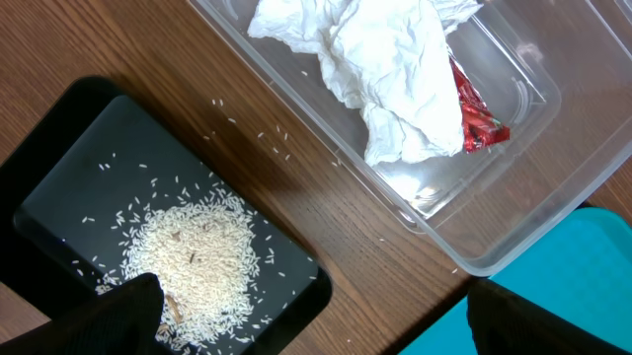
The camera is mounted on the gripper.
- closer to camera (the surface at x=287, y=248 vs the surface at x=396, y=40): surface at x=396, y=40
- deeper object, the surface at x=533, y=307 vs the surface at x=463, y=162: surface at x=463, y=162
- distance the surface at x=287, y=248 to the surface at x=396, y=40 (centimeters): 20
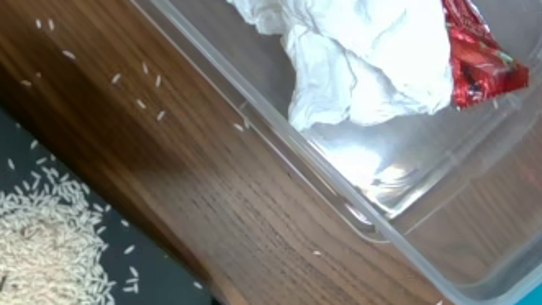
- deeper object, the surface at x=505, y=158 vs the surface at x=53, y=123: surface at x=505, y=158
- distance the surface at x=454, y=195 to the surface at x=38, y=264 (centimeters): 24
